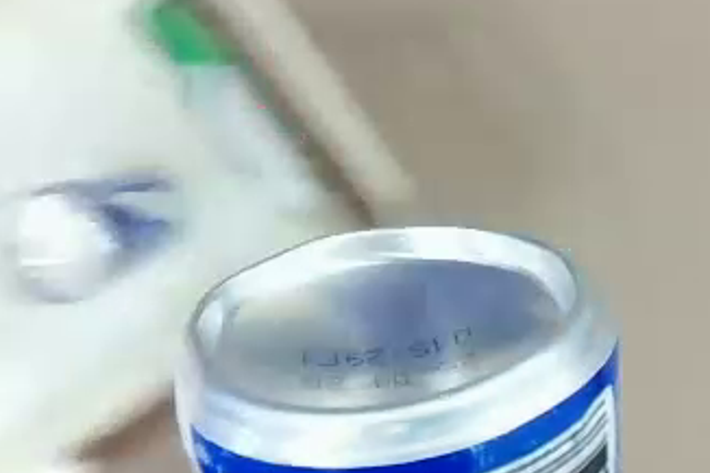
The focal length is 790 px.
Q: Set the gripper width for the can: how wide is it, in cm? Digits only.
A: 6.3
